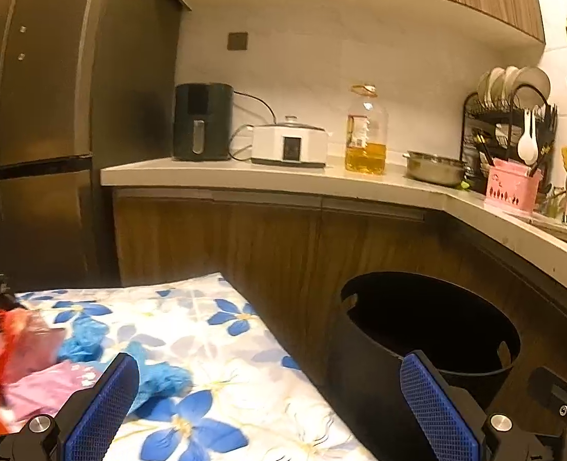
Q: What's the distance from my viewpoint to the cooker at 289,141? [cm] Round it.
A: Approximately 102 cm
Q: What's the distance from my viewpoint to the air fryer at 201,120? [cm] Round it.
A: Approximately 106 cm
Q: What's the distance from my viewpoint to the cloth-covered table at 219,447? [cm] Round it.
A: Approximately 21 cm
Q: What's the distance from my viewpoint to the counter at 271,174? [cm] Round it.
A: Approximately 81 cm
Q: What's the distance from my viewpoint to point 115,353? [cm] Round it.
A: Approximately 30 cm
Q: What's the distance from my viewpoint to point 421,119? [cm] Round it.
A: Approximately 128 cm
